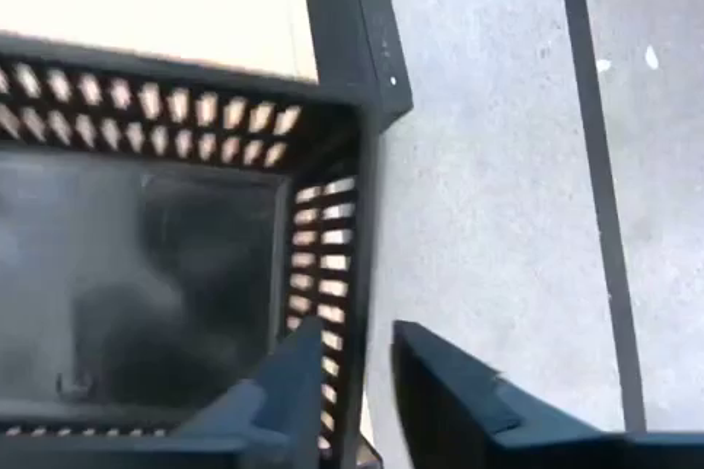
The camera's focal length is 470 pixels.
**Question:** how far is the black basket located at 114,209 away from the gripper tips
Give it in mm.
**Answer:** 121

